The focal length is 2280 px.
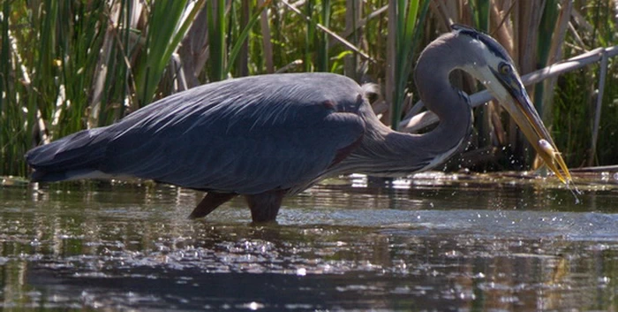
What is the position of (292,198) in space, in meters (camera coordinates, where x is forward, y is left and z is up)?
(13.84, 0.10, -0.26)

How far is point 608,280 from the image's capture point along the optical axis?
761cm

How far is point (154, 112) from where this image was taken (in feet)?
37.3

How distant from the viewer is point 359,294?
6945 millimetres

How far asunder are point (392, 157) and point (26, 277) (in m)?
5.02

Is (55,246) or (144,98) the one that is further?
(144,98)

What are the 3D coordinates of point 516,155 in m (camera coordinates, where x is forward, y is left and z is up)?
(15.97, -1.45, 0.01)

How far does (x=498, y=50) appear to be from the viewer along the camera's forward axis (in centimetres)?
1189

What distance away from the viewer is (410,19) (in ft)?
44.8

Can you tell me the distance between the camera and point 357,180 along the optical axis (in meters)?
16.0

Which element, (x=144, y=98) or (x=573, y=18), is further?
(x=573, y=18)

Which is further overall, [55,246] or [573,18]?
[573,18]

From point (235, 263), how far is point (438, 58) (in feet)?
13.6

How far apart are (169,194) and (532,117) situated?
290cm

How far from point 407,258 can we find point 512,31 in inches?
303

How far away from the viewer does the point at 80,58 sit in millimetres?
13602

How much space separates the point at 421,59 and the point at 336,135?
989 millimetres

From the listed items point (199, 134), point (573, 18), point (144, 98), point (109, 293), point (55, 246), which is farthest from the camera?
point (573, 18)

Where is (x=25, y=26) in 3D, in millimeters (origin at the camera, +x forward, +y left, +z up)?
(15055, 1875, 851)

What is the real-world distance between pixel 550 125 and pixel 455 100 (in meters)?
4.14

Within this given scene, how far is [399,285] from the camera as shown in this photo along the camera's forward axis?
7305 mm

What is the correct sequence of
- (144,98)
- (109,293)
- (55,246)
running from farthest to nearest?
(144,98), (55,246), (109,293)

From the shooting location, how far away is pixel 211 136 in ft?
37.2
